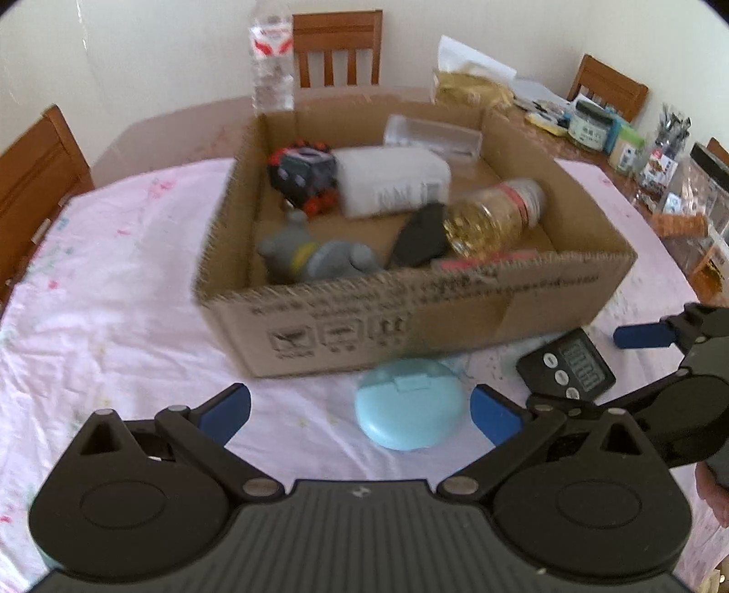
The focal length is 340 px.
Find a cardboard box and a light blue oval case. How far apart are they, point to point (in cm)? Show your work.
Cardboard box: pixel (373, 319), depth ≈ 15.9 cm
Light blue oval case: pixel (411, 402), depth ≈ 16.5 cm
Difference in the image plane ≈ 4.6 cm
Depth difference = 16.5 − 15.9 = 0.6 cm
Distance = √(difference in the image plane² + depth difference²) = √(4.6² + 0.6²) = 4.6 cm
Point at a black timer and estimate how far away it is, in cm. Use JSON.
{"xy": [568, 367], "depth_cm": 19.2}
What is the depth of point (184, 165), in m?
0.364
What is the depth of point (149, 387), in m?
0.183
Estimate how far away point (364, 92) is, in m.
0.524
